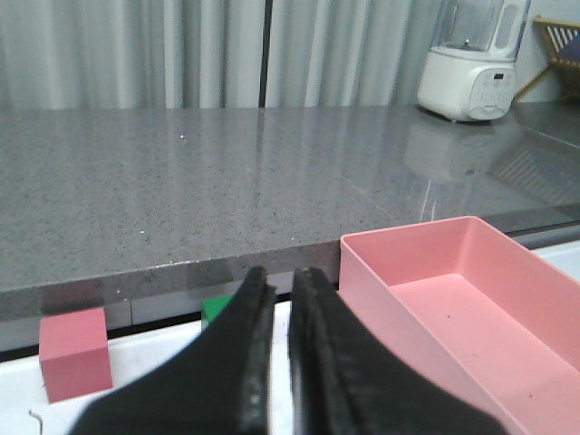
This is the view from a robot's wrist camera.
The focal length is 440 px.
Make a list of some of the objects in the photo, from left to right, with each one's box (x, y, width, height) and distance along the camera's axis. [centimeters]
1. red block: [39, 308, 73, 94]; 42.2 cm
2. green block: [201, 295, 32, 32]; 50.9 cm
3. pink plastic bin: [339, 217, 241, 218]; 60.9 cm
4. white blender: [418, 0, 112, 121]; 110.2 cm

